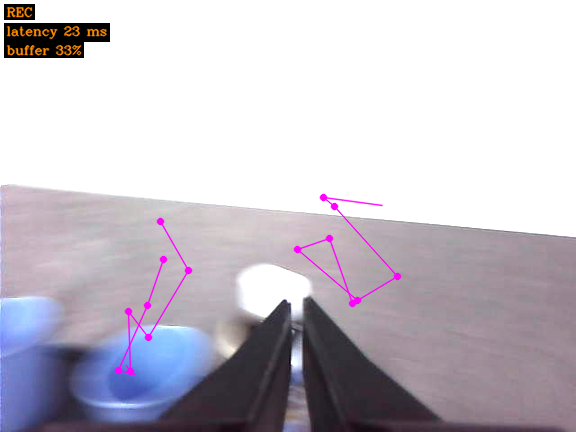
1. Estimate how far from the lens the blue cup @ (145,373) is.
about 35.8cm
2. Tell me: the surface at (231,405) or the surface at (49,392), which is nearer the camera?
the surface at (231,405)
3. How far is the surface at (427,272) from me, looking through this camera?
about 61.0cm
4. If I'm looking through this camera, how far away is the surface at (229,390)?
about 7.5cm
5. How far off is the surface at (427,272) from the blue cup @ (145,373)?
about 41.9cm
